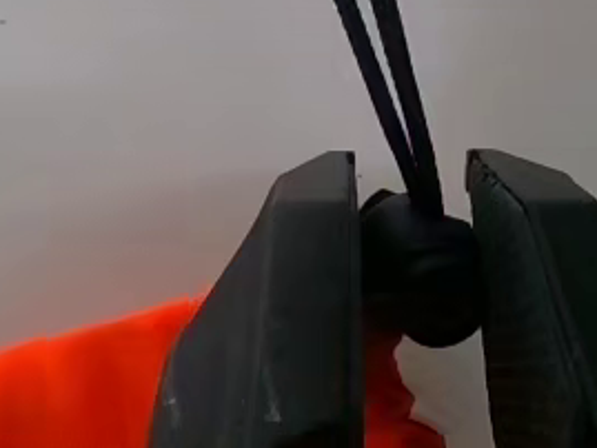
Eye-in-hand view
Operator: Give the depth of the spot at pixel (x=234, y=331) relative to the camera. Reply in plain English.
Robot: Around 70 mm.
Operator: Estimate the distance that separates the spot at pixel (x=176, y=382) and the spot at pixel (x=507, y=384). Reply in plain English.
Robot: I get 30 mm.
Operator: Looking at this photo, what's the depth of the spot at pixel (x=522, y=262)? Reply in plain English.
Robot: Roughly 78 mm from the viewpoint.
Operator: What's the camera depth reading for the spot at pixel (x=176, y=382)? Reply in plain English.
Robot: 69 mm from the camera.
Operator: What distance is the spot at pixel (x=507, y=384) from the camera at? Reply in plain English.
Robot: Approximately 81 mm.
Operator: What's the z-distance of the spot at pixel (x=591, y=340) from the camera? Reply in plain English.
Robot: Roughly 66 mm.
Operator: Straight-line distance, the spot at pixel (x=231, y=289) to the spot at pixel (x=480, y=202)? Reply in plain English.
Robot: Straight line: 34 mm.
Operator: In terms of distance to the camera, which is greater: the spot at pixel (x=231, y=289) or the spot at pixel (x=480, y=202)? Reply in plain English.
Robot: The more distant is the spot at pixel (x=480, y=202).
